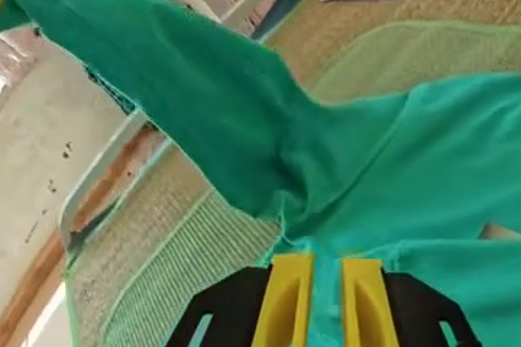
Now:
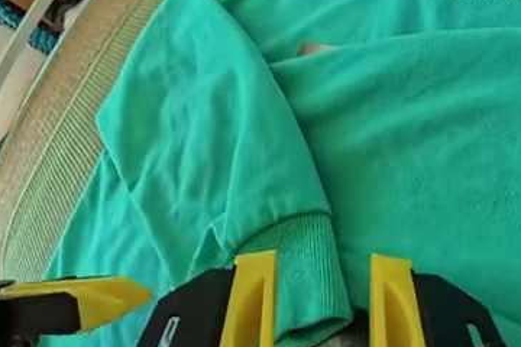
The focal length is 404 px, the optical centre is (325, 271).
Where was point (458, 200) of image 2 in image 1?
out of view
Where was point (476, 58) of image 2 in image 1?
out of view
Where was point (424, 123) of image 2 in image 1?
out of view
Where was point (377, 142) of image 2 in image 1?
out of view
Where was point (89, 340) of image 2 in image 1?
out of view
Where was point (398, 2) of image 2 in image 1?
out of view
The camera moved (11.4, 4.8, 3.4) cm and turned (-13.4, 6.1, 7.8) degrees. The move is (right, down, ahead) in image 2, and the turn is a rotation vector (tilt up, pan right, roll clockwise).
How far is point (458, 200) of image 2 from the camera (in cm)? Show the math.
Match in image 1: out of view, so can't triangulate
Depth ≈ 21.3 cm
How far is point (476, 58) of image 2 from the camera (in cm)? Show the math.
Match in image 1: out of view, so can't triangulate
Depth ≈ 22.1 cm
